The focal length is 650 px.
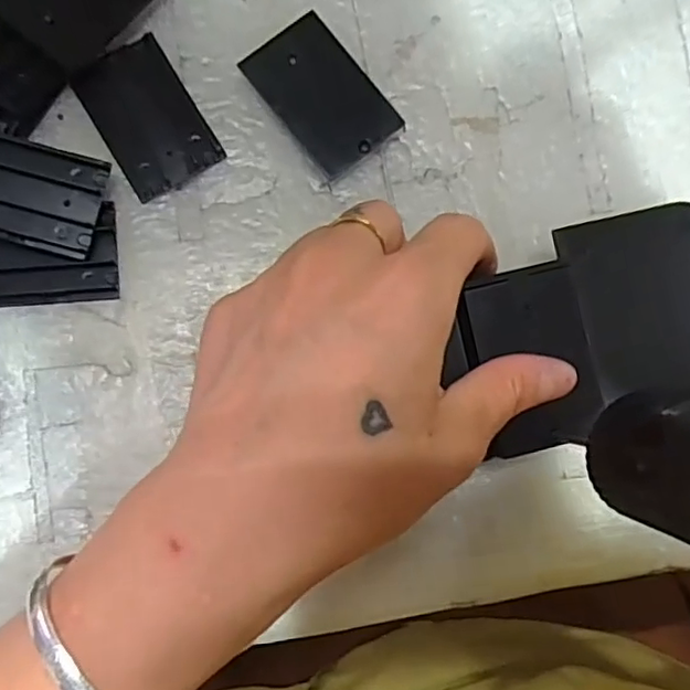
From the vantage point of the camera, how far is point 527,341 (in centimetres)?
21.7

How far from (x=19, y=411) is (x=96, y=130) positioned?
10.6cm

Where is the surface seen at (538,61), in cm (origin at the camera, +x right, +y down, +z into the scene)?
(7.4, -11.0, 26.5)

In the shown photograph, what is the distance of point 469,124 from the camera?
0.26m

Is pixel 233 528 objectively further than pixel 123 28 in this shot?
No

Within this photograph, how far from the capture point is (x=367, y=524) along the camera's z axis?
0.512ft

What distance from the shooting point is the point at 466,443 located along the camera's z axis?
0.18 m

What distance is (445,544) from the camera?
239 millimetres

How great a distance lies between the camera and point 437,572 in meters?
0.24

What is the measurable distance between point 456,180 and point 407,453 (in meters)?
0.13

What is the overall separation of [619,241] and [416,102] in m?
0.09

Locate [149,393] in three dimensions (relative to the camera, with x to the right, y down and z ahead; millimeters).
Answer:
(-70, 18, 229)

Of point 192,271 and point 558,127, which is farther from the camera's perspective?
point 558,127

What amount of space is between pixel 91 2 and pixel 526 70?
6.49 inches

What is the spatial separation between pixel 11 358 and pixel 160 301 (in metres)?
0.06

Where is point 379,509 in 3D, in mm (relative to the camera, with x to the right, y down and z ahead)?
(8, 40, 157)

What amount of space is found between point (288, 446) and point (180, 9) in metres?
0.19

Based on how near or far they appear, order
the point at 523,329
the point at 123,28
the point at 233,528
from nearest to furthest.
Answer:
the point at 233,528 → the point at 523,329 → the point at 123,28

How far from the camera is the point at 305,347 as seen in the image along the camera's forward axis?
162mm

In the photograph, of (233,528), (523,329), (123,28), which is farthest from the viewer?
(123,28)

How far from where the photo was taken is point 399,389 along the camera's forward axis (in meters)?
0.16

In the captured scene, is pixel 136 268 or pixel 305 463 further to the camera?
pixel 136 268

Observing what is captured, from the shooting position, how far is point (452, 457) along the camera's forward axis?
0.17 metres
